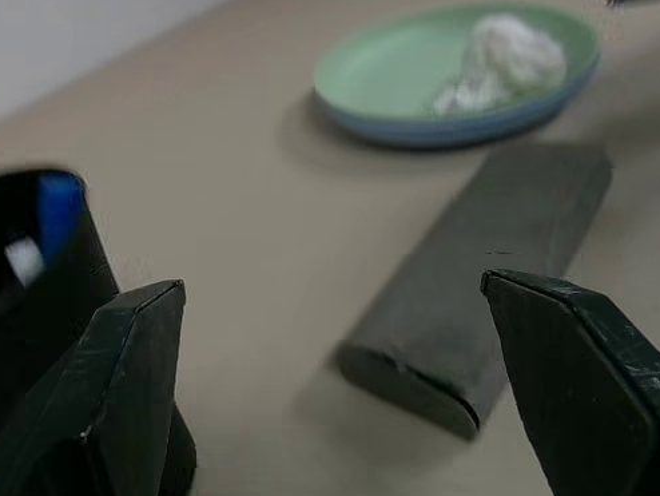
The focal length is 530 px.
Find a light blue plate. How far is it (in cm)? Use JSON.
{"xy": [378, 84], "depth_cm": 40.1}
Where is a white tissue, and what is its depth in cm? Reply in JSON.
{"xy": [512, 59], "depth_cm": 33.4}
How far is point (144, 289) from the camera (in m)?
0.094
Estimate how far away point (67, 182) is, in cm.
15.1
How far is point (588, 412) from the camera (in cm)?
7.0
